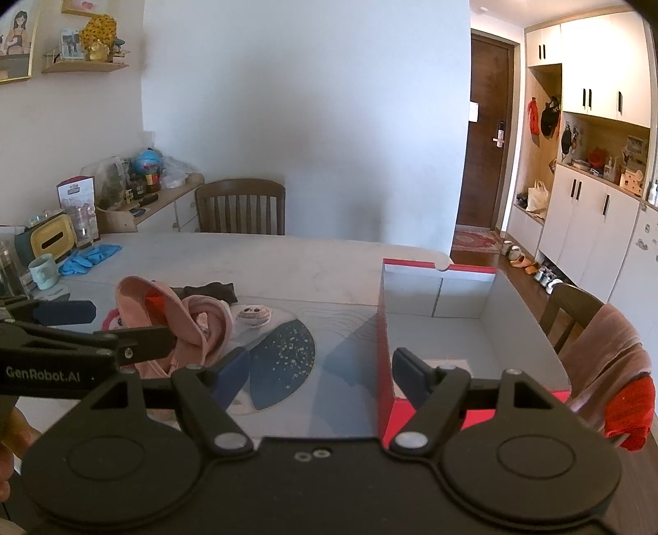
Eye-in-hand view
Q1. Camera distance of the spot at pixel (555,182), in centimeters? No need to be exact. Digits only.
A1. 186

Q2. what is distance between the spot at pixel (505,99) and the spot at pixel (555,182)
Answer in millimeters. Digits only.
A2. 1051

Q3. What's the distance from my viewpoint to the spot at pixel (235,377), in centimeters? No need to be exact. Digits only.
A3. 11

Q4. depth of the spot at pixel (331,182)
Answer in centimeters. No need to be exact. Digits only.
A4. 137

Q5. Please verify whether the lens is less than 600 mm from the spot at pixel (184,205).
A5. Nope

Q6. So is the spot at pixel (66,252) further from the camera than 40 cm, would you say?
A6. Yep

